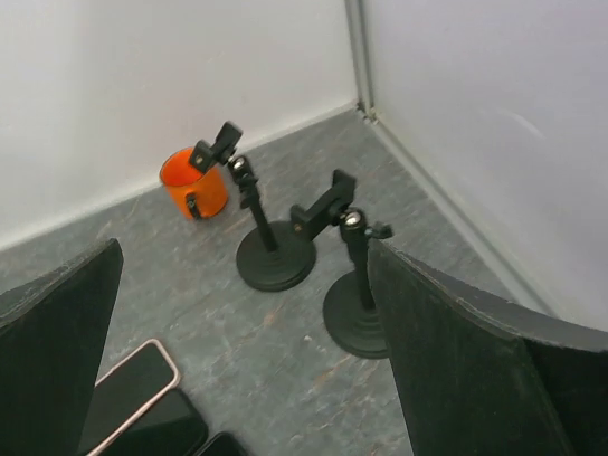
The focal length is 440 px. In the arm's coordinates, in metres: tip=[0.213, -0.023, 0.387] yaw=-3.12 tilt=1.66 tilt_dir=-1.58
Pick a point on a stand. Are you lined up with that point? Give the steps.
Stand: pixel (351, 316)
Where the gripper would land if lowered straight down: below the image
Error right in the image ~ 0.018 m
Error up in the image ~ 0.167 m
Image right, in the arm's axes = (cos(yaw), sin(yaw)) = (cos(-3.12), sin(-3.12)) = (-1.000, -0.022)
Image up, in the arm's axes = (-sin(yaw), cos(yaw)) = (0.022, -1.000)
Move = error right * image right + error up * image up = 0.018 * (-1.000, -0.022) + 0.167 * (0.022, -1.000) = (-0.014, -0.167) m
Target = tip + move = (0.213, -0.023) + (-0.014, -0.167) = (0.199, -0.190) m
Length of the move = sqrt((-0.014)**2 + (-0.167)**2) = 0.168 m
Lined up (within 0.02 m)? 0.168 >= 0.02, so no
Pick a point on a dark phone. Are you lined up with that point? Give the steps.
Dark phone: pixel (172, 428)
Where the gripper would land if lowered straight down: below the image
Error right in the image ~ -0.198 m
Error up in the image ~ 0.070 m
Image right, in the arm's axes = (cos(yaw), sin(yaw)) = (cos(-3.12), sin(-3.12)) = (-1.000, -0.022)
Image up, in the arm's axes = (-sin(yaw), cos(yaw)) = (0.022, -1.000)
Move = error right * image right + error up * image up = -0.198 * (-1.000, -0.022) + 0.070 * (0.022, -1.000) = (0.200, -0.066) m
Target = tip + move = (0.213, -0.023) + (0.200, -0.066) = (0.413, -0.089) m
Length of the move = sqrt(0.200**2 + (-0.066)**2) = 0.211 m
Lined up (within 0.02 m)? 0.211 >= 0.02, so no
